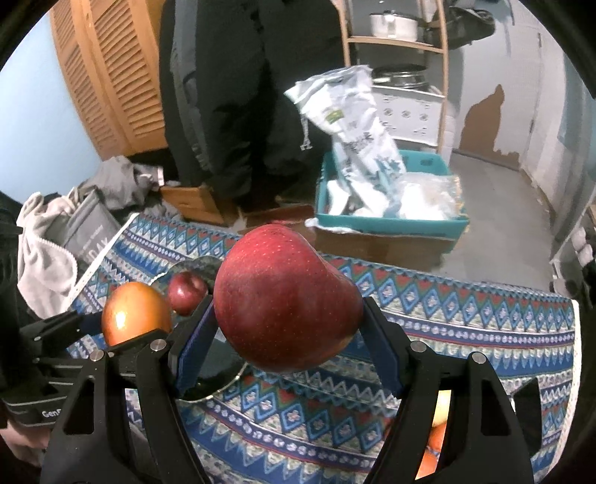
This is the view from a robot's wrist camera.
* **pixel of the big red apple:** (283, 301)
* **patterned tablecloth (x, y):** (465, 315)
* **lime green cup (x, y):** not visible
